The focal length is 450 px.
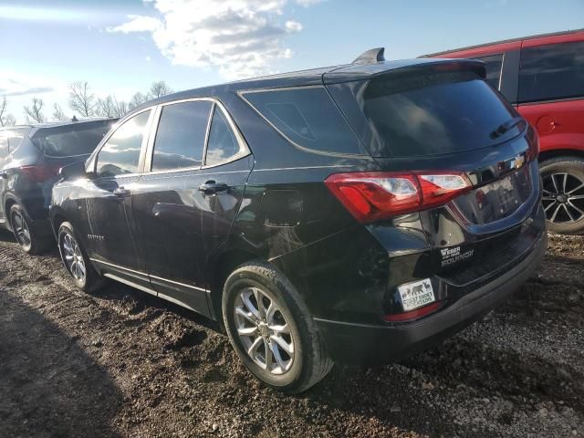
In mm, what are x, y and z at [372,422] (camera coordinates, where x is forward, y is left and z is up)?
(2387, -429, -1079)

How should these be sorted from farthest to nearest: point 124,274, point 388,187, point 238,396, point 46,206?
point 46,206
point 124,274
point 238,396
point 388,187

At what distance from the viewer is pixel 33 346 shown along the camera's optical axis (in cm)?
369

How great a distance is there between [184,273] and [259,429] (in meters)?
1.16

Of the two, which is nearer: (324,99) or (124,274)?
(324,99)

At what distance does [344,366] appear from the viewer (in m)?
2.87

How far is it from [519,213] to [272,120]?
146cm

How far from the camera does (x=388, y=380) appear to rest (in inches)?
106

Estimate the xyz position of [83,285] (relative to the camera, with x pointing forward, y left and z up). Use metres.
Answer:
(4.74, 2.20, -0.70)

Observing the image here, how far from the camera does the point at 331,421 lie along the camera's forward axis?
95.9 inches

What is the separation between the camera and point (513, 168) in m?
2.40

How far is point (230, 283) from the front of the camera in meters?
2.72

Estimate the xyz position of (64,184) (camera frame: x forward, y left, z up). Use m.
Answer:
(4.64, 2.35, 0.35)

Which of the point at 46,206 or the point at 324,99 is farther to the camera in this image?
the point at 46,206

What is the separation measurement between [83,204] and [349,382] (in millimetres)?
2992

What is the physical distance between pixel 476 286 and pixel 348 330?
0.66 meters

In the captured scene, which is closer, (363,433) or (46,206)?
(363,433)

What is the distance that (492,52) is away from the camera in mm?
4816

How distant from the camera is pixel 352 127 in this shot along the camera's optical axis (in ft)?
7.13

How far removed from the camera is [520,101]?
4.61 meters

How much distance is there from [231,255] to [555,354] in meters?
2.05

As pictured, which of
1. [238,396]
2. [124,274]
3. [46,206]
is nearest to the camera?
[238,396]

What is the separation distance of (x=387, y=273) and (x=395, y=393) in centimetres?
95
